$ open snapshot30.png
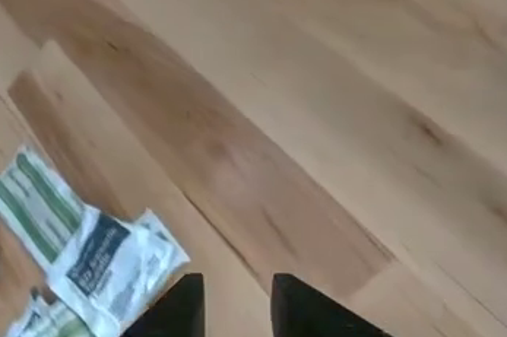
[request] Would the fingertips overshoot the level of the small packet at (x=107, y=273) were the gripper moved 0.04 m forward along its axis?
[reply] no
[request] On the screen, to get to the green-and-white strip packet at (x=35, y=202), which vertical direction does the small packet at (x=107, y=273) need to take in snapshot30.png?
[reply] up
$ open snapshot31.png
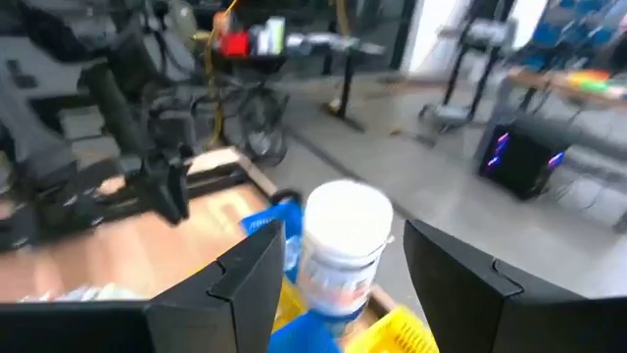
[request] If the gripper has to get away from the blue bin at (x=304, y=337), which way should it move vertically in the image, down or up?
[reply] up
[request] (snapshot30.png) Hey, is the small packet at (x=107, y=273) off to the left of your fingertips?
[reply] yes
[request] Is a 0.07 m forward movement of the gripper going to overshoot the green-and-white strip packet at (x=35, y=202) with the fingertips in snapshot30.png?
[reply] no
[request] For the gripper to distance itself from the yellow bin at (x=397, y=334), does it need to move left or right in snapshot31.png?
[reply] left
